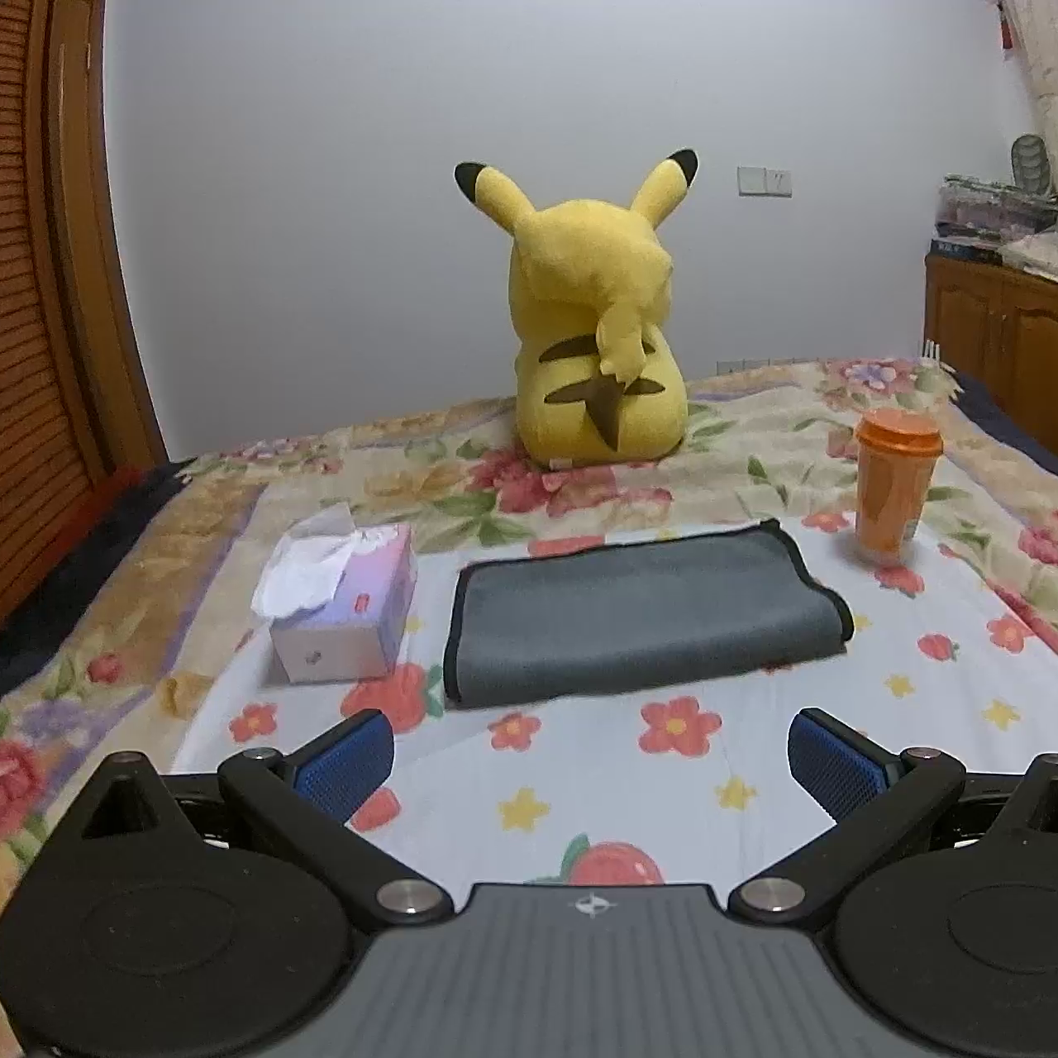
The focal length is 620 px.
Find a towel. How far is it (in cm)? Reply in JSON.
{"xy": [638, 612], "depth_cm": 48.2}
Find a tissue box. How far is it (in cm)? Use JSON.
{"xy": [340, 612], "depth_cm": 42.8}
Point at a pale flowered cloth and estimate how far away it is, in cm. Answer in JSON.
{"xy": [755, 744], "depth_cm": 37.4}
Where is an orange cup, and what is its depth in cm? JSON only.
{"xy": [895, 488], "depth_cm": 49.5}
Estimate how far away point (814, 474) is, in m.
0.756
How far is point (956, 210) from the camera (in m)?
1.458
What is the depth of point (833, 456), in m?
0.801
